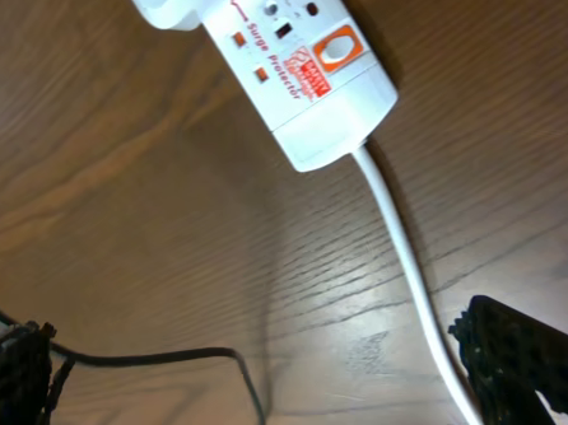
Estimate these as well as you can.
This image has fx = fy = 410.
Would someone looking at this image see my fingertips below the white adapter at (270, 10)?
Yes

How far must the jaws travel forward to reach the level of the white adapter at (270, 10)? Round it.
Roughly 6 in

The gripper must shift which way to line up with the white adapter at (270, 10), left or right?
Right

